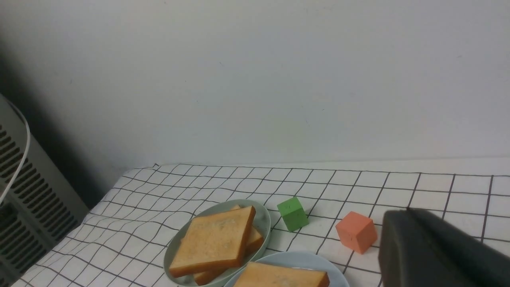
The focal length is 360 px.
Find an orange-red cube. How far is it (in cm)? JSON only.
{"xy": [356, 232], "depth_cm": 47.0}
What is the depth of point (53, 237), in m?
1.063
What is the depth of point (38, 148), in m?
1.028
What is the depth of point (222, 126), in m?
0.770
